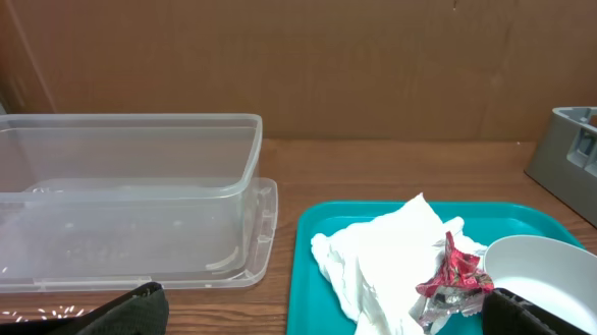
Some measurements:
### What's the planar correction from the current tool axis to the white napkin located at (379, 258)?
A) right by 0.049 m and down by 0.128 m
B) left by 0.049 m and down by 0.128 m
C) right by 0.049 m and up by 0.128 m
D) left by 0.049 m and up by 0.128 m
A

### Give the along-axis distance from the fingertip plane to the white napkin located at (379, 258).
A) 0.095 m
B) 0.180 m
B

